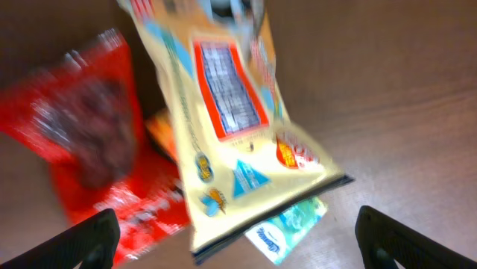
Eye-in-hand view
Find the distance between the red pack and the camera. 17.3 cm.
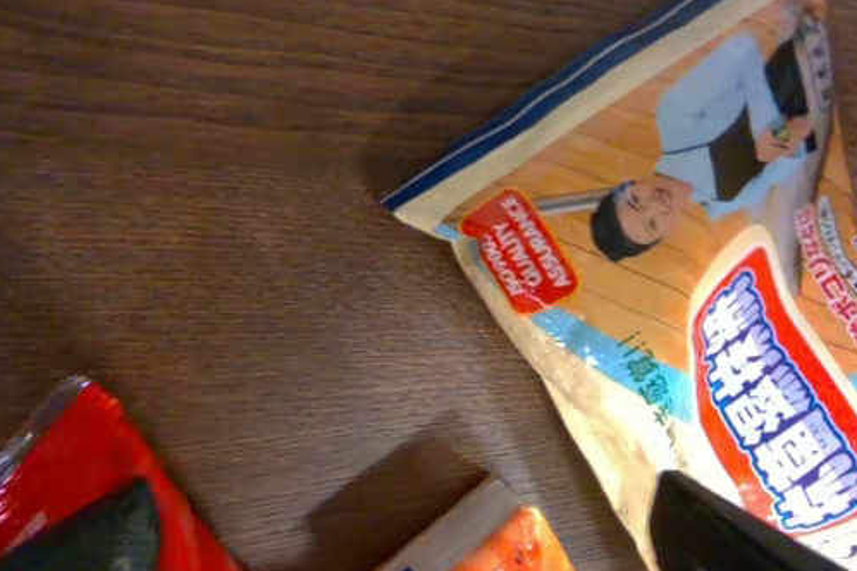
Find the distance between the bag @ (639,205) and the camera. 13.3 cm.
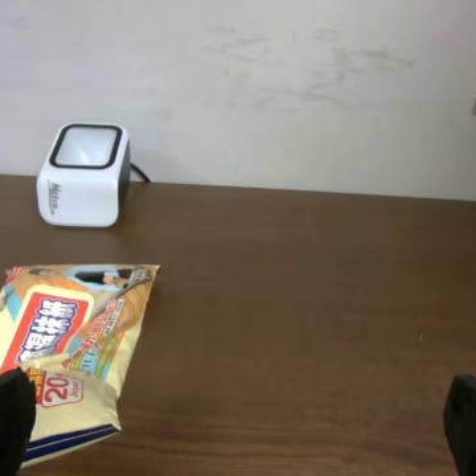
Find the distance between the white barcode scanner and the camera. 47.7 cm.
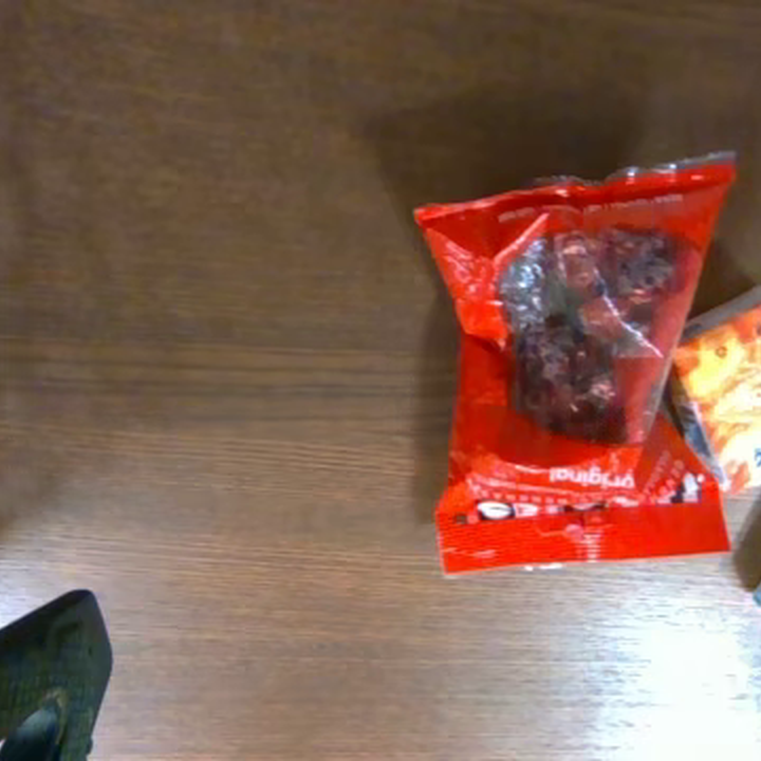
Find the distance between the red pack @ (567,256) and the camera. 24.0 cm.
